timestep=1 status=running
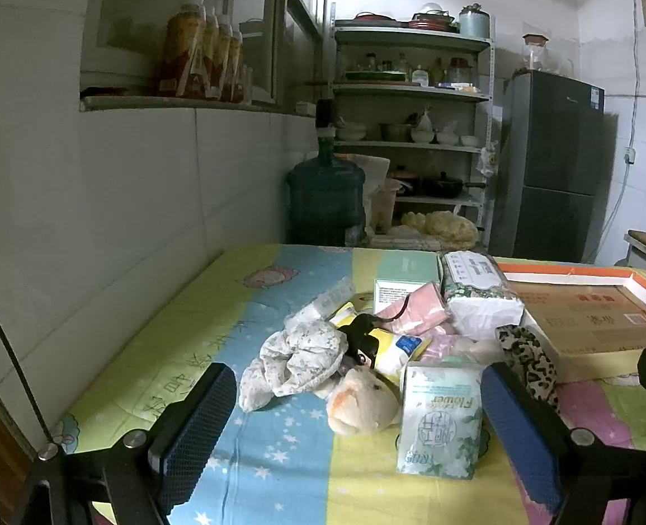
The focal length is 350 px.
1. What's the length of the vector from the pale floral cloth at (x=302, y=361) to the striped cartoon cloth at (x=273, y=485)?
That's roughly 9.6cm.
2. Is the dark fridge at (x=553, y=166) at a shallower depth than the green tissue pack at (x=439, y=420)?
No
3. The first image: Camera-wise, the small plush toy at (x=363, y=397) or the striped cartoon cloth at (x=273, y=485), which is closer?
The striped cartoon cloth, by the look of it.
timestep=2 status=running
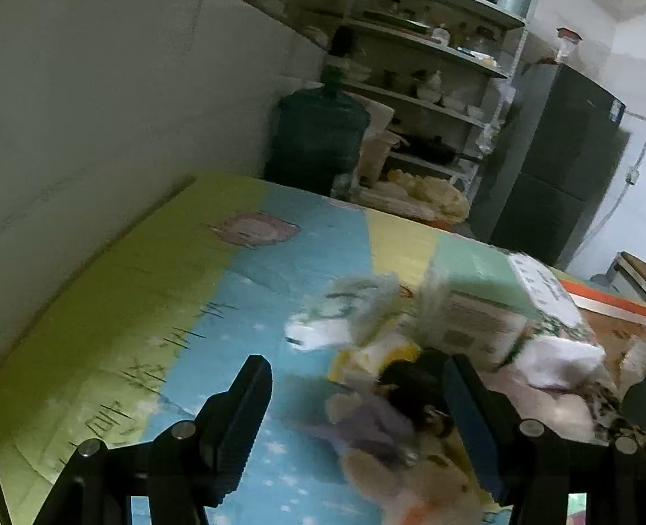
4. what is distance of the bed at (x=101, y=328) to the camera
Approximately 19.8cm.
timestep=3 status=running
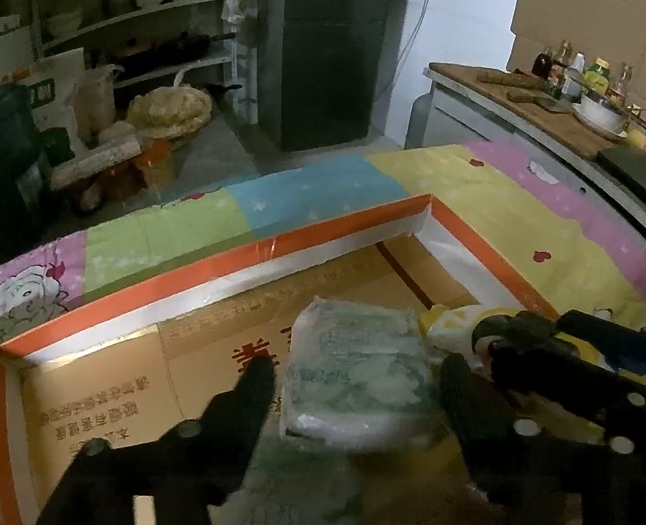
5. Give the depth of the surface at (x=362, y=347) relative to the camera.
About 13.0cm from the camera.
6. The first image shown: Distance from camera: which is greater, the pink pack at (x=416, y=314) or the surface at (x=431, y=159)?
Looks like the surface at (x=431, y=159).
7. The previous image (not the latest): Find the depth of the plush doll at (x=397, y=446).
I'd say 14.2cm.
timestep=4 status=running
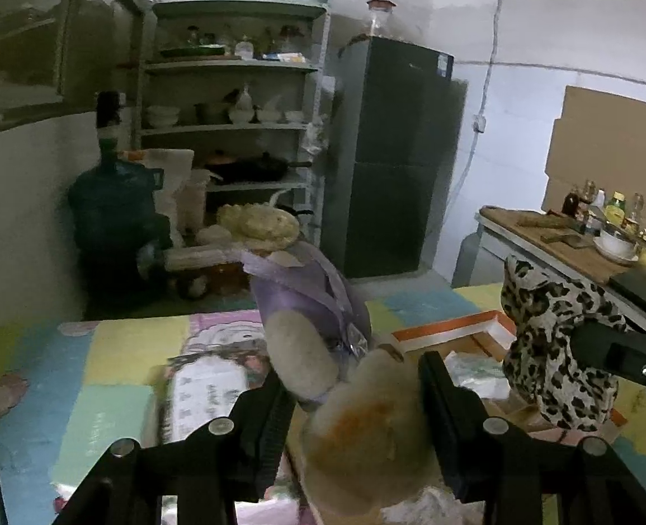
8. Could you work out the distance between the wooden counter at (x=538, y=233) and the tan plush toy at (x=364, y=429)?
Straight line: 118.3cm.
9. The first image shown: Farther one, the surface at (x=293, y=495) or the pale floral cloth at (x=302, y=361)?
The pale floral cloth at (x=302, y=361).
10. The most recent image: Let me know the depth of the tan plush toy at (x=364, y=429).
It's about 8.0cm away.
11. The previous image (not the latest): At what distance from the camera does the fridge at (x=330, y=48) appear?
The fridge at (x=330, y=48) sits about 152.2cm away.
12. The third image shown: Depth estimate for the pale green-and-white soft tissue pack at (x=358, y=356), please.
Looks like 12.4cm.
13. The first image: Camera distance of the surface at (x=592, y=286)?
42.7cm from the camera.
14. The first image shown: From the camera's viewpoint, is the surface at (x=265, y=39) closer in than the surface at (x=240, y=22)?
No
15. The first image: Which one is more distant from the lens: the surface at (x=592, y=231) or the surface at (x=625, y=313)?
The surface at (x=592, y=231) is the more distant one.
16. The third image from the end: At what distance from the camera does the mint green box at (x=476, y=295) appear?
Close to 20.5cm.
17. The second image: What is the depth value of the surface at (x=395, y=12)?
Close to 169.7cm.
